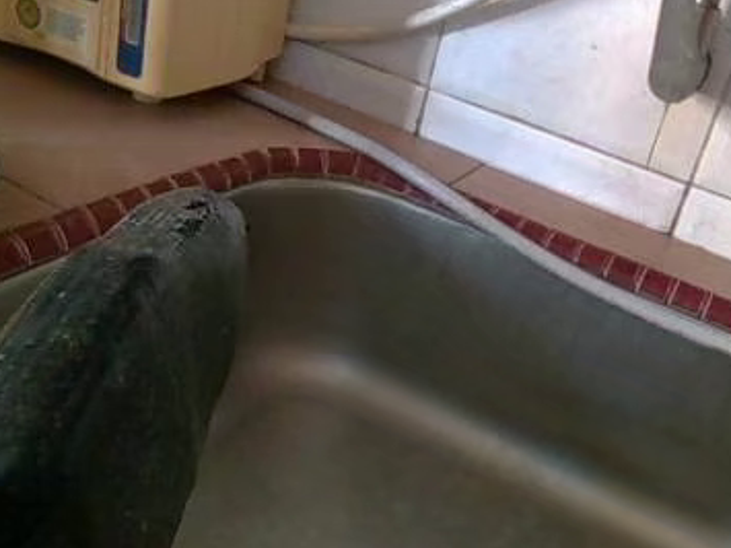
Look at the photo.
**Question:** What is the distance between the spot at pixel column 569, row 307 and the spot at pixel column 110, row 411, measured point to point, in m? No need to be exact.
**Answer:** 0.43 meters

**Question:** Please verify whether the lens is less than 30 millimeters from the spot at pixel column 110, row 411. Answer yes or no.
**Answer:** No

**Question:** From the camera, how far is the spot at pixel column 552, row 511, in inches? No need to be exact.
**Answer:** 20 inches

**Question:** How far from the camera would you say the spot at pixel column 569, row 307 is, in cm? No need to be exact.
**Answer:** 47 centimeters

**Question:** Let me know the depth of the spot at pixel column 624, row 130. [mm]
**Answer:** 519 millimeters

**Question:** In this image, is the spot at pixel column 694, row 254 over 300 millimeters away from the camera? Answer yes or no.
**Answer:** Yes

